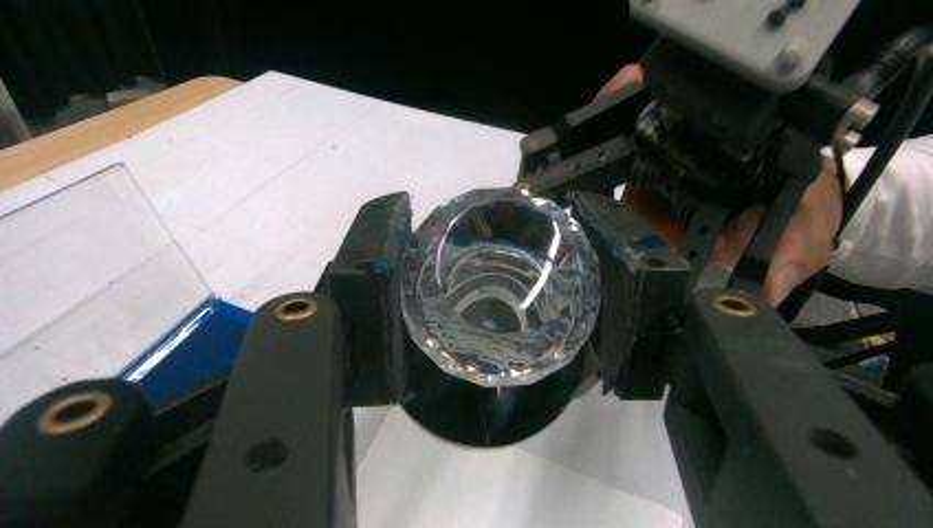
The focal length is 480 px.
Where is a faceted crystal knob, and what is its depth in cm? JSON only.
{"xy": [500, 265], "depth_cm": 9.7}
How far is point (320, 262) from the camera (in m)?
0.33
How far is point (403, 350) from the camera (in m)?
0.09
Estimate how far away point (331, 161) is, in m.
0.43
